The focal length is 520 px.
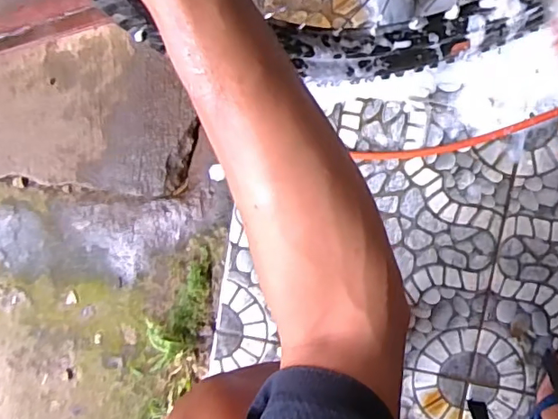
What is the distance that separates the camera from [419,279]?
0.74 metres

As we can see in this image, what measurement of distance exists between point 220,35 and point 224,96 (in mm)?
28

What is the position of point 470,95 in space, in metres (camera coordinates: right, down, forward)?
(0.275, -0.162, 0.719)

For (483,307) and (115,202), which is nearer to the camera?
(483,307)

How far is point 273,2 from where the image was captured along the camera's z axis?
0.77 metres

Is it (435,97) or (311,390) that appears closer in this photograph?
(311,390)

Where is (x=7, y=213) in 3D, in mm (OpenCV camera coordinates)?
(-429, 9, 914)

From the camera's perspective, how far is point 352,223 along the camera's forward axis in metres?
0.28

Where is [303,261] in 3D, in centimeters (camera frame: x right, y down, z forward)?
(1.5, 3.0, 29.0)

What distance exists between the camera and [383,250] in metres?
0.30

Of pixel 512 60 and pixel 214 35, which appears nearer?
pixel 214 35

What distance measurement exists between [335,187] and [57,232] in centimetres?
72.9

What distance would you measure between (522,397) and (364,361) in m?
0.56

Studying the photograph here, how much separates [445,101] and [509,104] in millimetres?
90

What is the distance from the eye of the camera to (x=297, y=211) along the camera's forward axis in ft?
0.91

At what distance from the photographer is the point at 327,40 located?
608mm

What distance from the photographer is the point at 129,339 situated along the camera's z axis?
2.878ft

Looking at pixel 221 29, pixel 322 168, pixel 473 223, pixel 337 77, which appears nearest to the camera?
pixel 221 29

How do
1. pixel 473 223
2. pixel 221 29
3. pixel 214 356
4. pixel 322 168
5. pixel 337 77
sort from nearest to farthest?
1. pixel 221 29
2. pixel 322 168
3. pixel 337 77
4. pixel 473 223
5. pixel 214 356

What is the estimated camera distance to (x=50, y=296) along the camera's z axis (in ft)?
2.97

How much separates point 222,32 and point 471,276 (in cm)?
60.7

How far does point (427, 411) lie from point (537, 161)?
40.7 cm

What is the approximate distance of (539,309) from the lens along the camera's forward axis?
2.331ft
